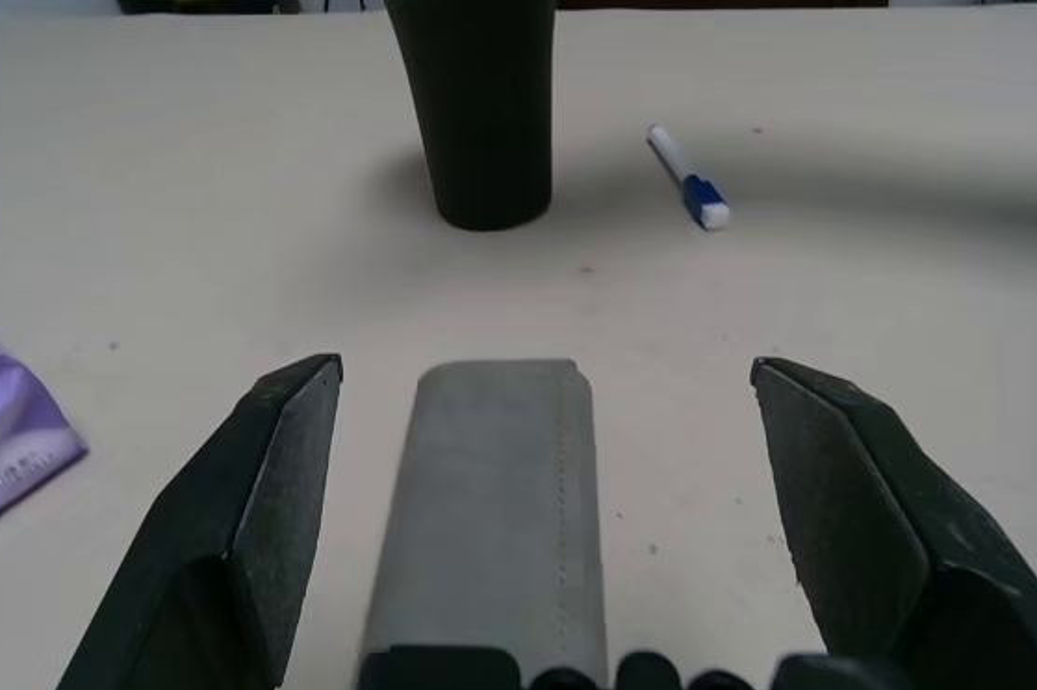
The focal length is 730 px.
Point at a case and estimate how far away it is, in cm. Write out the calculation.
Position in the image: (494, 522)
Opposite edges: (392, 504), (599, 524)
Apparent span = √((599 − 392)² + (524 − 504)²) = 208 px
Actual span ≈ 5.9 cm
Distance from the camera = focal length × actual span / apparent span = 730 × 5.9 / 208 = 20.7 cm
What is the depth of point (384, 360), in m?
0.297
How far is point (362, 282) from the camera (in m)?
0.346
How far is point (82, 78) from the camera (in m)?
0.696
